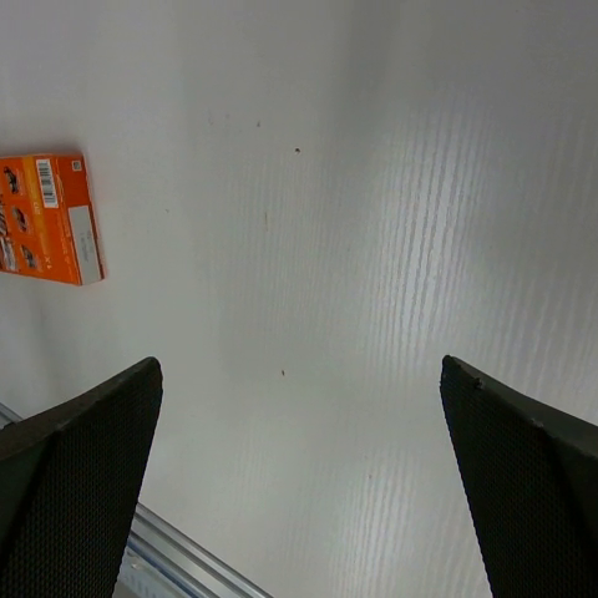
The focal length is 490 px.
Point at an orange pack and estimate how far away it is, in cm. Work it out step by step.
Pixel: (25, 204)
Edges: (22, 156), (32, 276)
Span in pixels = √((32 - 22)² + (276 - 156)²) = 120 px
Real span ≈ 9.8 cm
Depth = focal length · real span / span in pixels = 490 · 9.8 / 120 = 40.0 cm
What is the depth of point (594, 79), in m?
0.182
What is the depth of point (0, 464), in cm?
7.3
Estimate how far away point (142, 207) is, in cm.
34.4
